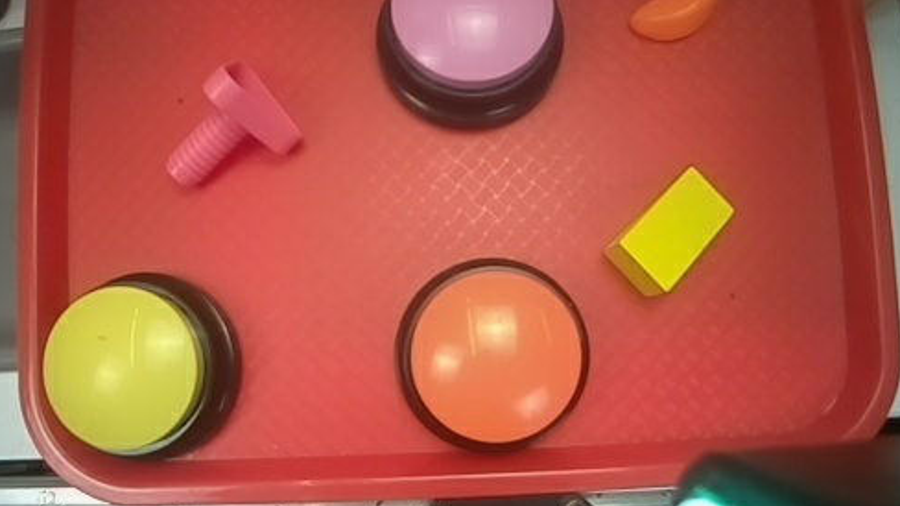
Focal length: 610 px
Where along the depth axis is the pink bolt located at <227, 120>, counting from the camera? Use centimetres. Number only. 26.8
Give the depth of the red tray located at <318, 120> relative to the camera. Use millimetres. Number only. 291
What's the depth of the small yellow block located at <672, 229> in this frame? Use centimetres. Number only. 26.9
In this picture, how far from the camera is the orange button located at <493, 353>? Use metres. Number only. 0.251
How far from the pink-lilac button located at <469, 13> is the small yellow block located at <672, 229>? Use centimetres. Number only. 12.9
